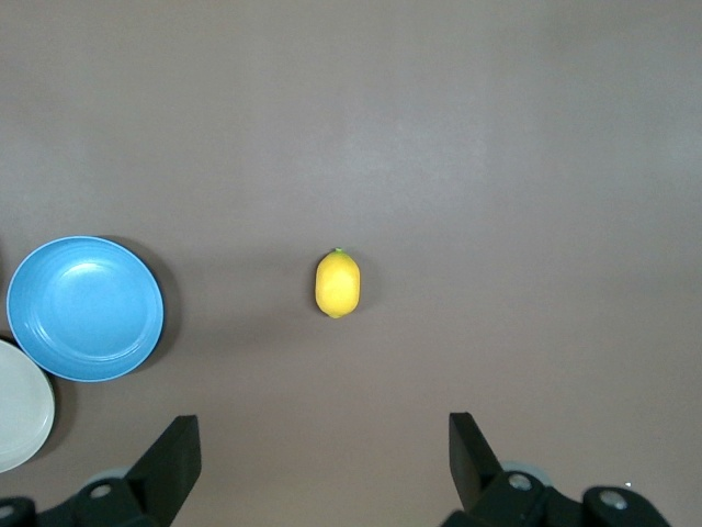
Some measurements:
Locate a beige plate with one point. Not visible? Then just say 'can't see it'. (22, 405)
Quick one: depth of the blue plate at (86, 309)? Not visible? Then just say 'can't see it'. 0.570 meters
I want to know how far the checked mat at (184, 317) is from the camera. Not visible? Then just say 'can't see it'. can't see it
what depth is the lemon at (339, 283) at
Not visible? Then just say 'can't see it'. 0.540 meters
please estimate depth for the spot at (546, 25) 0.573 meters
